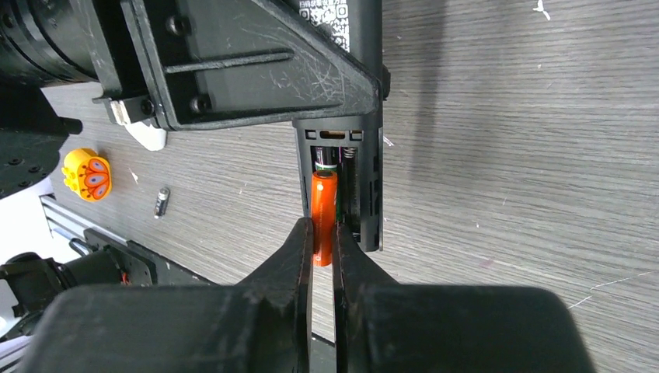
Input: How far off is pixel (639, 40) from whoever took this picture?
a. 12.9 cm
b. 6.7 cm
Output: a. 12.9 cm
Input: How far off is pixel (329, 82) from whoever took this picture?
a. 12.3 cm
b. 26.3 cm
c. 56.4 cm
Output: a. 12.3 cm
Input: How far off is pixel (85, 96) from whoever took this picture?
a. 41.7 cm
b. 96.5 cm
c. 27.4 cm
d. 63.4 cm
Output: a. 41.7 cm
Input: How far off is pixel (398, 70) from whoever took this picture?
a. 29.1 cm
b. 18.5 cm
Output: b. 18.5 cm
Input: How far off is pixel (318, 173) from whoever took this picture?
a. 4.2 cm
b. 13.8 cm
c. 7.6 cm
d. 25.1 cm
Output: b. 13.8 cm
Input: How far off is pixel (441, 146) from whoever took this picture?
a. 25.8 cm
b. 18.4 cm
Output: b. 18.4 cm
